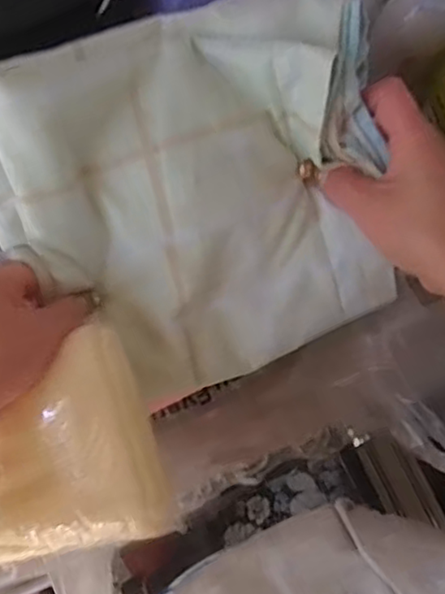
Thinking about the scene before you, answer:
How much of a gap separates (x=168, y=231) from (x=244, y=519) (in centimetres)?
104.8

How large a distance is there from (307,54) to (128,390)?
0.198 m

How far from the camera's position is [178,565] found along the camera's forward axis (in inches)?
48.82

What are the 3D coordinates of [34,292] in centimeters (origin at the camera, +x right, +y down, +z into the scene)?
(-10.9, -0.3, 36.5)

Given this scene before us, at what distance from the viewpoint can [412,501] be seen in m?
1.312

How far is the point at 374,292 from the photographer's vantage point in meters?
0.407

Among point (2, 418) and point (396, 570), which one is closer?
point (396, 570)

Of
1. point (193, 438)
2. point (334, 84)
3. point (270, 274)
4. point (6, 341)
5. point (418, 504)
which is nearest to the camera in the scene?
point (6, 341)

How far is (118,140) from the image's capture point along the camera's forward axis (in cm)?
37.4

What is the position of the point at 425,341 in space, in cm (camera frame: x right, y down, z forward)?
(13.9, 3.2, 45.5)

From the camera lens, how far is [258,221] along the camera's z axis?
0.395 metres

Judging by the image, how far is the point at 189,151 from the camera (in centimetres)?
37.8

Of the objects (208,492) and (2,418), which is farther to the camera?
(208,492)

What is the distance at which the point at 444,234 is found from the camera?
0.356 meters

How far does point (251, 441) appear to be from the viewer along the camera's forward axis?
480mm

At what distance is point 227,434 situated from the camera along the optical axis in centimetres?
47.5

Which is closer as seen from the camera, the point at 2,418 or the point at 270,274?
the point at 2,418

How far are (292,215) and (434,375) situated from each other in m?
0.159

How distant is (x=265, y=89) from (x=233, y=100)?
19 millimetres

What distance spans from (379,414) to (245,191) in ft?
0.661

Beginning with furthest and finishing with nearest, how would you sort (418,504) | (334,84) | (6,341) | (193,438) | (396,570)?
(418,504) → (193,438) → (334,84) → (6,341) → (396,570)

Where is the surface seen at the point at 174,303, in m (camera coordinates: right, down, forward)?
(-0.029, 0.004, 0.386)

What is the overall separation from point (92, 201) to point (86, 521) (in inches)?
7.17
